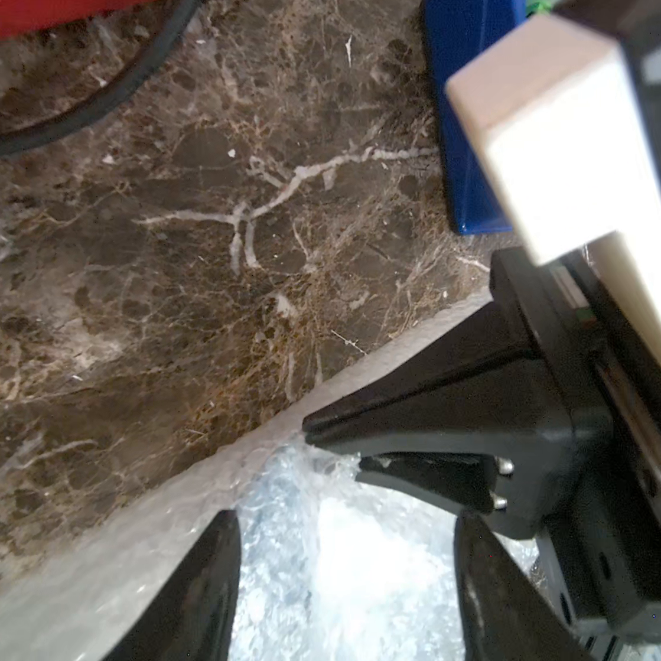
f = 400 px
As shown by the wrist cam, the gripper reaches the blue box @ (475, 5) in aim by moving up.
Relative to the gripper, the blue box @ (475, 5) is on the right.
Along the gripper's pointing direction, the blue box @ (475, 5) lies ahead of the fingertips by twenty-two centimetres.
